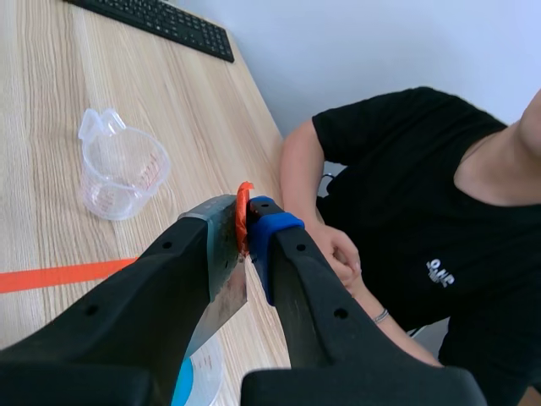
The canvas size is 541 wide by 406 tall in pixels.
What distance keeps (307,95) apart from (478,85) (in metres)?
0.44

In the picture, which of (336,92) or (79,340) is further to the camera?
(336,92)

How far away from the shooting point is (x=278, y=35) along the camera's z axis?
86.6 cm

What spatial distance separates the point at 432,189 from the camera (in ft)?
1.84

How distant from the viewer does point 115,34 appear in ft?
1.99

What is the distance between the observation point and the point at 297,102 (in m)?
0.97

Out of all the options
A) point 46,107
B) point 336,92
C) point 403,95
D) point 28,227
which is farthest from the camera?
point 336,92

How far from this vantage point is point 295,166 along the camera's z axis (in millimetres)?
623

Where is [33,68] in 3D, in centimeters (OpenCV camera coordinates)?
(-34.3, -18.7, 46.2)

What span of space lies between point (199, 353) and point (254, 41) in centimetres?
81.3

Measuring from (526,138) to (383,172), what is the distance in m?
0.23

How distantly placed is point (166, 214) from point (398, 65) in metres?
0.70

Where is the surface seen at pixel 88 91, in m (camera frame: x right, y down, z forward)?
(-0.284, -0.166, 0.497)

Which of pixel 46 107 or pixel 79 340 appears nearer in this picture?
pixel 79 340

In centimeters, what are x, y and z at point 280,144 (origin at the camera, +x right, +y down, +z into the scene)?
(1.1, -12.5, 73.0)

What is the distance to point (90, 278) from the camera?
35.5 cm

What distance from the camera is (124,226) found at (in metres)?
0.41

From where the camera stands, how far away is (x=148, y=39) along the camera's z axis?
66.0 centimetres

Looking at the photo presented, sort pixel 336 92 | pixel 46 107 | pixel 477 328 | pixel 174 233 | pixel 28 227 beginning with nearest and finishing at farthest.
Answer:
1. pixel 174 233
2. pixel 28 227
3. pixel 46 107
4. pixel 477 328
5. pixel 336 92

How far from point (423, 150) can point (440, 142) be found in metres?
0.03

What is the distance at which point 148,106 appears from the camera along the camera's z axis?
0.56m

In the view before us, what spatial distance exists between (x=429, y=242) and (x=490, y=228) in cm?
9.2

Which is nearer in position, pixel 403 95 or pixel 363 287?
pixel 363 287
